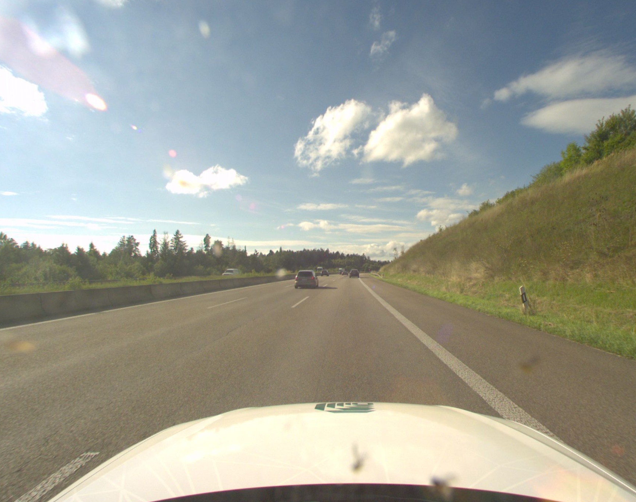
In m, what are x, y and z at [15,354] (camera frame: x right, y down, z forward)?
(-5.55, 1.90, 6.88)

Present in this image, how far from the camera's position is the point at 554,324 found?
26.4ft

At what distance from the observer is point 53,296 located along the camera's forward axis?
537 inches

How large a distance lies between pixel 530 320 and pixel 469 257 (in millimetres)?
17868

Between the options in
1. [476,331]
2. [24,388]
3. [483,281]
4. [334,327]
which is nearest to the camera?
[24,388]

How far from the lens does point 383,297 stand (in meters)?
18.9

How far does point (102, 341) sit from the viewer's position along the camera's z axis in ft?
26.7

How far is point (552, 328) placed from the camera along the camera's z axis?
791 centimetres

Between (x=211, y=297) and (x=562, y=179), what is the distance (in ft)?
108

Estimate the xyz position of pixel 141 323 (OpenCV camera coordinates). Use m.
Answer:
(-5.16, 2.15, 10.83)

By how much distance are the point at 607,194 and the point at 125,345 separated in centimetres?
2389

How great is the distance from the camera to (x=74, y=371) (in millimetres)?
5674

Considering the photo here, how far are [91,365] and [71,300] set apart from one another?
10.3m

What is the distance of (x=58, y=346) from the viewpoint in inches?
302

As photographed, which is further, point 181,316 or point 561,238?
point 561,238

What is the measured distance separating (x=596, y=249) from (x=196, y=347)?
13944mm

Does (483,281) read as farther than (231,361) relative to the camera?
Yes

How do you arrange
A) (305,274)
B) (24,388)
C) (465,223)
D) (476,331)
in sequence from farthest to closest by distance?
(465,223), (305,274), (476,331), (24,388)

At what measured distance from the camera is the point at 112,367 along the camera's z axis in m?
5.87

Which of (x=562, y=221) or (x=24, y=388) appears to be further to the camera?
(x=562, y=221)

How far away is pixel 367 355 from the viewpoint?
6.26 metres

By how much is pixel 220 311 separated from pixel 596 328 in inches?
463

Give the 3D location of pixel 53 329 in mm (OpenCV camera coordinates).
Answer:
(-7122, 2122, 10062)
